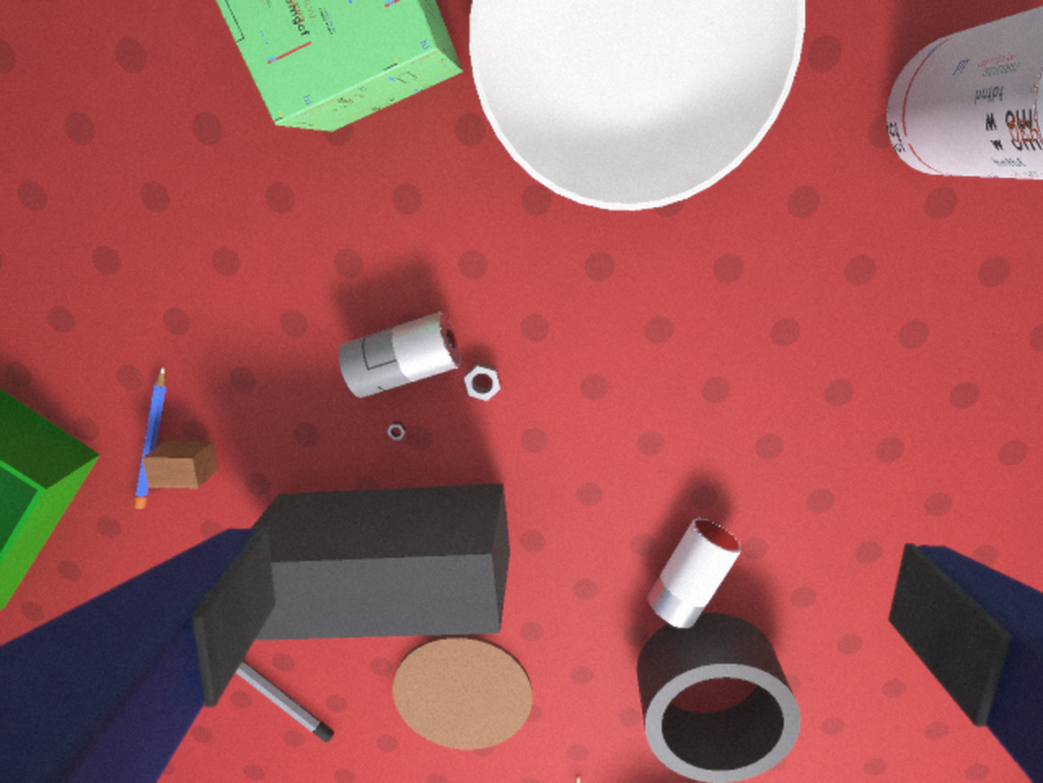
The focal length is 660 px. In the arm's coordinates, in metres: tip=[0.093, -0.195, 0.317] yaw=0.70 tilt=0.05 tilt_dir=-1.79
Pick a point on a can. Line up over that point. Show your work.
Can: at (973, 101)
Going straight down, the gripper lands at: (565, 269)
Offset right in the image ~ 0.158 m
Offset up in the image ~ 0.085 m
Image right, in the arm's axes = (cos(yaw), sin(yaw)) = (cos(0.70), sin(0.70)) = (0.765, 0.644)
Image up, in the arm's axes = (-sin(yaw), cos(yaw)) = (-0.644, 0.765)
Move = offset right * image right + offset up * image up = 0.158 * (0.765, 0.644) + 0.085 * (-0.644, 0.765) = (0.066, 0.167) m
Target = tip + move = (0.093, -0.195) + (0.066, 0.167) = (0.159, -0.028) m
Length of the move = sqrt(0.066**2 + 0.167**2) = 0.180 m
Lined up already (within 0.02 m)? 0.180 >= 0.02, so no
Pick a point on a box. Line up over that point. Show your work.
Box: at (339, 54)
Going straight down, the gripper lands at: (565, 269)
Offset right in the image ~ -0.099 m
Offset up in the image ~ 0.098 m
Image right, in the arm's axes = (cos(yaw), sin(yaw)) = (cos(0.70), sin(0.70)) = (0.765, 0.644)
Image up, in the arm's axes = (-sin(yaw), cos(yaw)) = (-0.644, 0.765)
Move = offset right * image right + offset up * image up = -0.099 * (0.765, 0.644) + 0.098 * (-0.644, 0.765) = (-0.139, 0.011) m
Target = tip + move = (0.093, -0.195) + (-0.139, 0.011) = (-0.046, -0.184) m
Length of the move = sqrt((-0.139)**2 + 0.011**2) = 0.139 m
Lined up already (within 0.02 m)? 0.139 >= 0.02, so no
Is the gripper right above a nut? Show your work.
Nut: at (479, 390)
Going straight down, the gripper lands at: (565, 269)
Offset right in the image ~ -0.048 m
Offset up in the image ~ -0.073 m
Image right, in the arm's axes = (cos(yaw), sin(yaw)) = (cos(0.70), sin(0.70)) = (0.765, 0.644)
Image up, in the arm's axes = (-sin(yaw), cos(yaw)) = (-0.644, 0.765)
Move = offset right * image right + offset up * image up = -0.048 * (0.765, 0.644) + (-0.073) * (-0.644, 0.765) = (0.010, -0.087) m
Target = tip + move = (0.093, -0.195) + (0.010, -0.087) = (0.103, -0.282) m
Length of the move = sqrt(0.010**2 + (-0.087)**2) = 0.088 m
Lined up (within 0.02 m)? 0.088 >= 0.02, so no
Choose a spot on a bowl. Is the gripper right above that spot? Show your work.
Bowl: at (633, 90)
Going straight down, the gripper lands at: (565, 269)
Offset right in the image ~ 0.030 m
Offset up in the image ~ 0.093 m
Image right, in the arm's axes = (cos(yaw), sin(yaw)) = (cos(0.70), sin(0.70)) = (0.765, 0.644)
Image up, in the arm's axes = (-sin(yaw), cos(yaw)) = (-0.644, 0.765)
Move = offset right * image right + offset up * image up = 0.030 * (0.765, 0.644) + 0.093 * (-0.644, 0.765) = (-0.037, 0.090) m
Target = tip + move = (0.093, -0.195) + (-0.037, 0.090) = (0.056, -0.105) m
Length of the move = sqrt((-0.037)**2 + 0.090**2) = 0.097 m
Lined up (within 0.02 m)? 0.097 >= 0.02, so no
